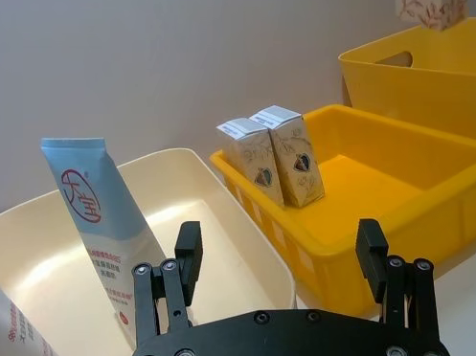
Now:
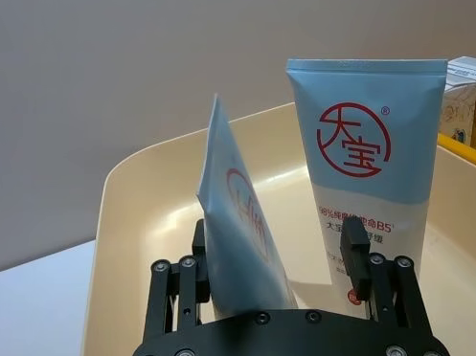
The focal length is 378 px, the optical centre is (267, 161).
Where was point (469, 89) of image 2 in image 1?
[261, 135]
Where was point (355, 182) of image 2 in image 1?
[95, 226]
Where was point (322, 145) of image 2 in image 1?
[70, 201]
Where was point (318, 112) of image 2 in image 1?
[59, 177]
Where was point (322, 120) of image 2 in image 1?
[63, 182]
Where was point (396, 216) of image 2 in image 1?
[119, 250]
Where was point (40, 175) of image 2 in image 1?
out of view
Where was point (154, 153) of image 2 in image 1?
[20, 213]
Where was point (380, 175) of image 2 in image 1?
[102, 220]
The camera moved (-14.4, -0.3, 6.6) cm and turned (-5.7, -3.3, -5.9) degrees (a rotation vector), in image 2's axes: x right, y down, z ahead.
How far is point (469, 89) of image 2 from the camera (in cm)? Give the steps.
Same point in image 1: (261, 135)
Lens distortion: small
Corrected for the turn = (261, 135) rotated by (5.7, 3.3, 5.9) degrees = (288, 97)
Parallax in x = 288 − 469 = -181 px
Pixels from centre = 288 − 267 = 21 px
Depth = (focal length × move right − pixels from centre × move ahead) ÷ parallax = (378 × (-14.4) − 21 × 6.6) ÷ (-181) = (-5443.2 − 138.6) ÷ (-181) = -5581.8 ÷ (-181) = 30.8 cm
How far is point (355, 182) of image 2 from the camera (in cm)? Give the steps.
Same point in image 1: (95, 226)
Lens distortion: small
Corrected for the turn = (95, 226) rotated by (5.7, 3.3, 5.9) degrees = (118, 171)
Parallax in x = 118 − 355 = -237 px
Pixels from centre = 118 − 267 = -149 px
Depth = (focal length × move right − pixels from centre × move ahead) ÷ parallax = (378 × (-14.4) − (-149) × 6.6) ÷ (-237) = (-5443.2 − (-983.4)) ÷ (-237) = -4459.8 ÷ (-237) = 18.8 cm
